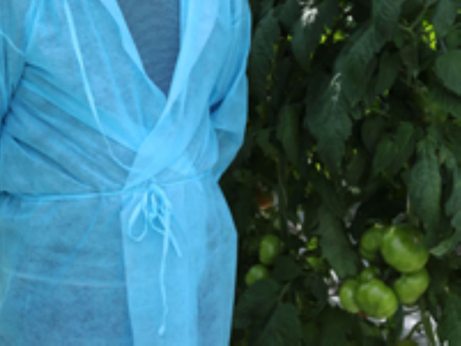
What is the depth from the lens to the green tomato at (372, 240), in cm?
275.0
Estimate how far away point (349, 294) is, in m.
2.764
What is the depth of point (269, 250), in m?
2.903
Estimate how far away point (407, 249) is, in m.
2.676
